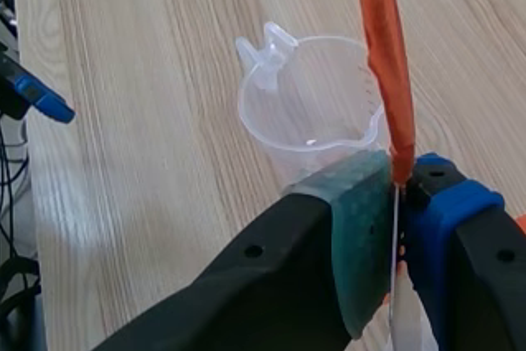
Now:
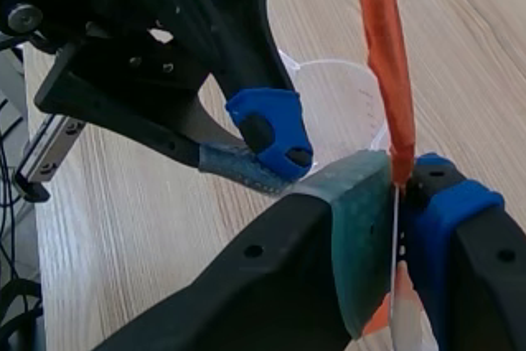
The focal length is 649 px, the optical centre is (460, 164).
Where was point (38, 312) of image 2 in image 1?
[37, 289]
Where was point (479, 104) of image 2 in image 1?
[479, 82]
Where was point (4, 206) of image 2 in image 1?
[1, 185]
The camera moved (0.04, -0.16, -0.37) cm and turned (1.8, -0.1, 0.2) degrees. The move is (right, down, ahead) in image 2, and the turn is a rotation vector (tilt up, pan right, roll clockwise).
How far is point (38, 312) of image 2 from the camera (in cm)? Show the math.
Same point in image 1: (37, 289)
Lens distortion: too large to triangulate
Depth ≈ 66.3 cm
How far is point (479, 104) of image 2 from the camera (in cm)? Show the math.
Same point in image 1: (479, 82)
Lens distortion: small
Corrected for the turn = (479, 82) rotated by (-1.8, 0.1, -0.2) degrees = (480, 103)
Parallax in x = 480 - 479 = 1 px, too small to triangulate
Depth ≈ 50.9 cm
